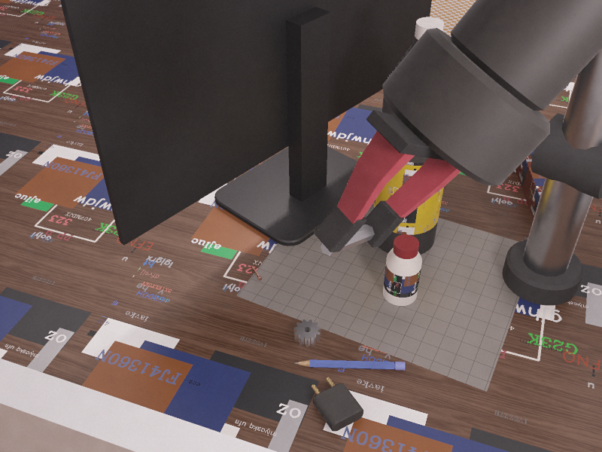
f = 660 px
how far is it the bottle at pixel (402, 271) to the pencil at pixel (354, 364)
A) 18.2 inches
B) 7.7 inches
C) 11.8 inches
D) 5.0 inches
D
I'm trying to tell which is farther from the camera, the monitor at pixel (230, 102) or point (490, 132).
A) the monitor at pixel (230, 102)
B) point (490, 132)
A
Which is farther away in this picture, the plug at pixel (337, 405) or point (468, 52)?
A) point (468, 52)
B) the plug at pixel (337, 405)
B
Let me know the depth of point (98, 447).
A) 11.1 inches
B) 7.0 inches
A
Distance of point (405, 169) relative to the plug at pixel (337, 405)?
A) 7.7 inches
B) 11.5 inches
B
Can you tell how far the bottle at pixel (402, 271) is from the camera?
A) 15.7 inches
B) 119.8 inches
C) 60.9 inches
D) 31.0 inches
D
